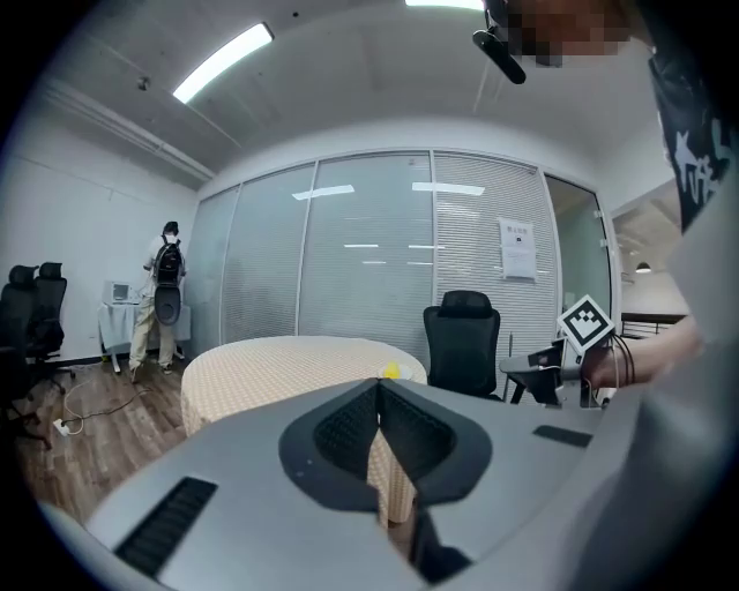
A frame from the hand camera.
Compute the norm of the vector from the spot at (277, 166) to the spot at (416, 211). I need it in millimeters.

1598 millimeters

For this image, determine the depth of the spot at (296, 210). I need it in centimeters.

145.6 centimeters

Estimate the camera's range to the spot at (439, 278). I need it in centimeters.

122.2 centimeters

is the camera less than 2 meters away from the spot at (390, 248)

yep

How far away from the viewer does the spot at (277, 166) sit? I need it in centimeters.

152.6 centimeters

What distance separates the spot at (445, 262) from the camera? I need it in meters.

1.220 meters

